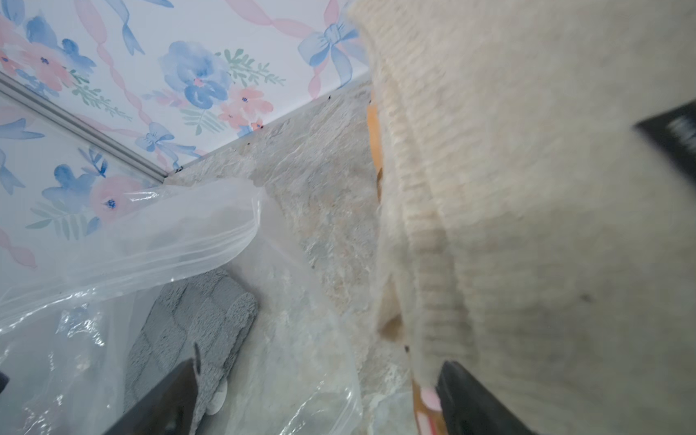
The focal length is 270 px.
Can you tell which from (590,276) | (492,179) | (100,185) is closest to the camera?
(590,276)

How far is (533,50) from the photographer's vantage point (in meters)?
0.147

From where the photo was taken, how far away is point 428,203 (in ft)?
0.478

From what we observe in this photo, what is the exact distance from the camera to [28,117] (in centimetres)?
59.0

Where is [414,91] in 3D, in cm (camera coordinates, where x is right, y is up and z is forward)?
(4.1, 7.5, 18.2)

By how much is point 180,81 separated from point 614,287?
28.40 inches

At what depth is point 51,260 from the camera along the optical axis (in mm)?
583

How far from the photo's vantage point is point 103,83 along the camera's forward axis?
22.80 inches

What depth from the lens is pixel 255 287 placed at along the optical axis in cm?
44.0

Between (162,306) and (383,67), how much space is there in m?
0.605

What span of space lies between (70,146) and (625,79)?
0.997 metres

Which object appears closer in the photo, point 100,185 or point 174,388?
point 174,388

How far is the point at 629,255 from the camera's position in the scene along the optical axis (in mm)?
102

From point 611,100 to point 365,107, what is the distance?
0.407 metres

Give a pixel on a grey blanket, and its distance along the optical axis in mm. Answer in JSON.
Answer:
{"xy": [199, 311], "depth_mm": 478}

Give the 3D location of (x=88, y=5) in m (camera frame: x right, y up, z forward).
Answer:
(-0.460, 0.351, 0.450)

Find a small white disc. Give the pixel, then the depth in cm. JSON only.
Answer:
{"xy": [218, 399], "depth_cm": 38.3}

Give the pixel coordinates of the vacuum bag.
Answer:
(187, 237)

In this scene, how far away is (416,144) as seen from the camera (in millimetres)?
164

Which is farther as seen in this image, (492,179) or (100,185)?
(100,185)
